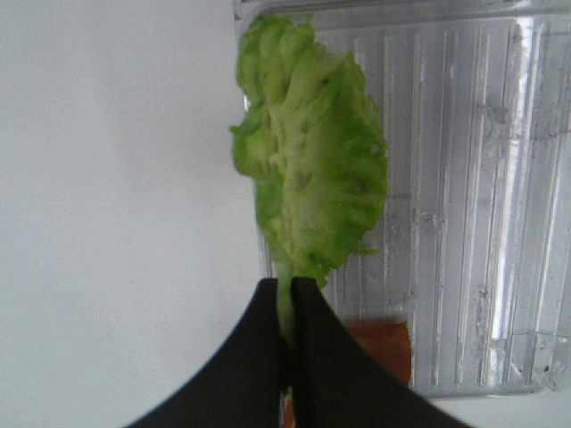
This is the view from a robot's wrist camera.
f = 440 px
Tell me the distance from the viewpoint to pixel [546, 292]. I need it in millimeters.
The range from the camera to pixel [546, 292] is 197 mm.
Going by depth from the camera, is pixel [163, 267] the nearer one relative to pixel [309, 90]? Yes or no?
No
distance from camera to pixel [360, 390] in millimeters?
Pixel [360, 390] has a depth from the camera of 69 mm.
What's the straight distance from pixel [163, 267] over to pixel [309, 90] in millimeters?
In the real scene, pixel [163, 267] and pixel [309, 90] are separated by 101 mm, point to point.
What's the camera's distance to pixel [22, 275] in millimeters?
The depth of pixel [22, 275] is 194 mm.
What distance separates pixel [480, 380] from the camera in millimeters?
Measured from the camera, pixel [480, 380] is 213 mm away.
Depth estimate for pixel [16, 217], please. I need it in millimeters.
The z-distance from the camera to pixel [16, 217] is 185 mm.
